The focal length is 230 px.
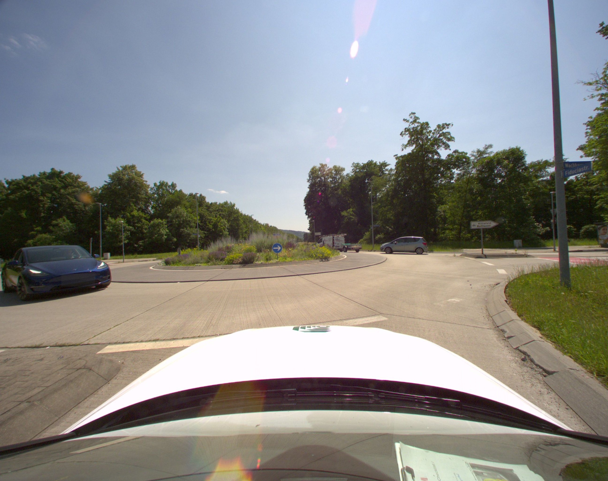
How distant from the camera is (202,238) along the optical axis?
5951 cm

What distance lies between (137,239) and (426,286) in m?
52.6

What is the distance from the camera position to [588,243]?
81.2ft

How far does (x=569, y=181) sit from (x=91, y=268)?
193 feet

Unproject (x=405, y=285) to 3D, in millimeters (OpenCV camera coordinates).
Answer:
(2989, 1409, 6961)

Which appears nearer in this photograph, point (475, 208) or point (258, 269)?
point (258, 269)

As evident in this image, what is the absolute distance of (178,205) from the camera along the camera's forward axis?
2010 inches

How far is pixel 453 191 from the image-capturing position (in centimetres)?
3577

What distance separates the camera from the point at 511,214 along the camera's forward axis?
90.3ft

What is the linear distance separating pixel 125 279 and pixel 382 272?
11.0m

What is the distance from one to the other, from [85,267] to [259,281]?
18.9ft

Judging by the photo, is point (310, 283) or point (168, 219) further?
point (168, 219)

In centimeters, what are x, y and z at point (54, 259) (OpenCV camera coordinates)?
(-893, 72, 799)

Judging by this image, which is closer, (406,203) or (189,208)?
(406,203)

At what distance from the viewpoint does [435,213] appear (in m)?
33.7

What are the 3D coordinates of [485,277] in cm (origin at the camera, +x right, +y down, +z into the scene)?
(621, 132, 796)

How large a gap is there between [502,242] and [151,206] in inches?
2344

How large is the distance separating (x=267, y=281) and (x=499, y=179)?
38.4 meters

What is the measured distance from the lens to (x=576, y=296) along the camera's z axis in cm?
493

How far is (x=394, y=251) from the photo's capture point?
840 inches

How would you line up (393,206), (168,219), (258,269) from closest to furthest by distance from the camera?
1. (258,269)
2. (393,206)
3. (168,219)

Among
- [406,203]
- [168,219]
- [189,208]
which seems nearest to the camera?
[406,203]

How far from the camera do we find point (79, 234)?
4328cm
